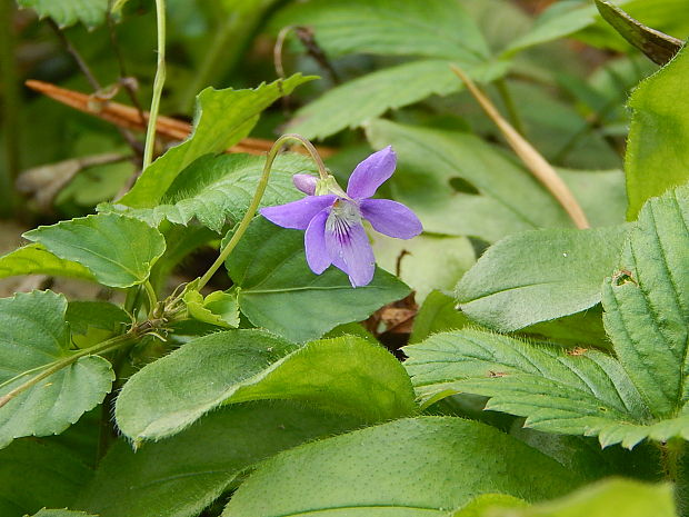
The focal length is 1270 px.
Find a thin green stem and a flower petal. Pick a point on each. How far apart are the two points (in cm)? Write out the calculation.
Thin green stem: at (259, 198), depth ≈ 15.8 cm
Flower petal: at (298, 211), depth ≈ 15.2 cm
Offset across the image ≈ 0.5 cm
Depth offset = 15.8 - 15.2 = 0.6 cm
Straight-line distance = √(offset across the image² + depth offset²) = √(0.5² + 0.6²) = 0.8 cm
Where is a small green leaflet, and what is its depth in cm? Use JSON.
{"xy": [262, 379], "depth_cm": 14.3}
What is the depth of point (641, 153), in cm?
17.4
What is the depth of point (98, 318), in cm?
17.1
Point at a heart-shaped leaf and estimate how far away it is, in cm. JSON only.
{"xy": [105, 246], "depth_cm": 15.6}
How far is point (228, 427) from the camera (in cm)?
15.9
